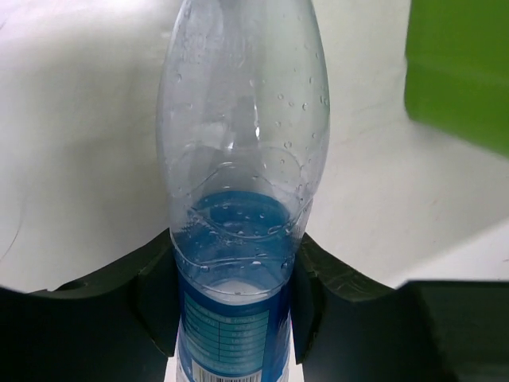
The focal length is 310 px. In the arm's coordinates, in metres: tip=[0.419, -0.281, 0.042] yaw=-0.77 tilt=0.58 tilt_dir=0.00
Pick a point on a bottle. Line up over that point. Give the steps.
Bottle: at (242, 159)
Spot straight below the gripper: (217, 202)
Offset right in the image ≈ 0.014 m
Offset up in the image ≈ 0.025 m
Image right, in the arm's axes = (cos(yaw), sin(yaw)) = (cos(-0.77), sin(-0.77)) = (0.718, -0.696)
Image up, in the arm's axes = (-sin(yaw), cos(yaw)) = (0.696, 0.718)
Move = offset right × image right + offset up × image up = 0.014 × (0.718, -0.696) + 0.025 × (0.696, 0.718) = (0.027, 0.008) m
New position = tip + move = (0.419, -0.281) + (0.027, 0.008) = (0.446, -0.273) m
Length of the move = √(0.027² + 0.008²) = 0.028 m
Lined up already (within 0.02 m)? 0.028 ≥ 0.02, so no
